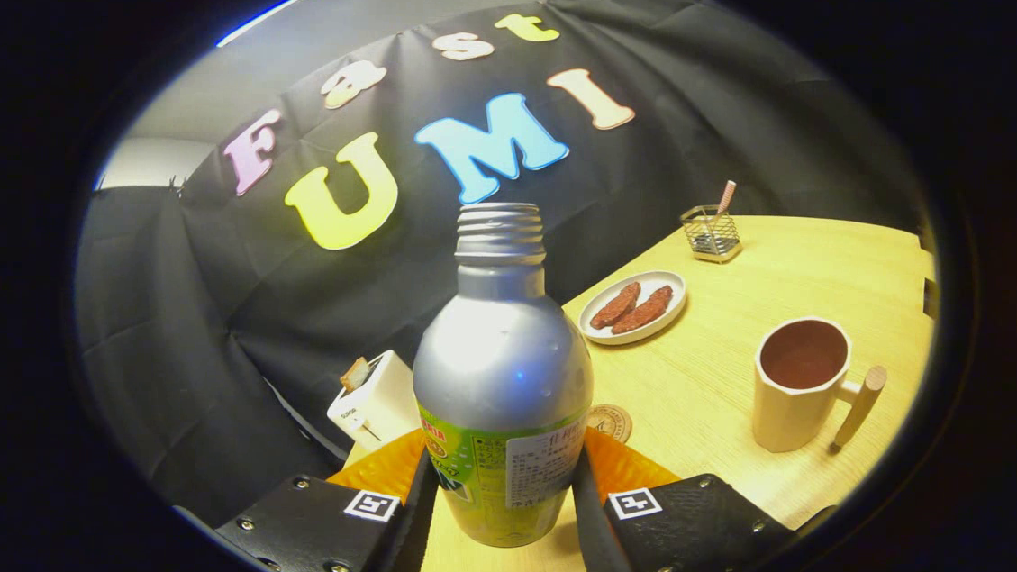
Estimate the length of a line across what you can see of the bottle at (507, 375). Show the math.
True span ≈ 5.6 cm
Edges: (413, 375), (592, 375)
Span in the image = 592 - 413 = 179 px
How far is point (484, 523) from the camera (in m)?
0.10
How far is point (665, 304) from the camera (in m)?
0.45
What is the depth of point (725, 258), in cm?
46.1
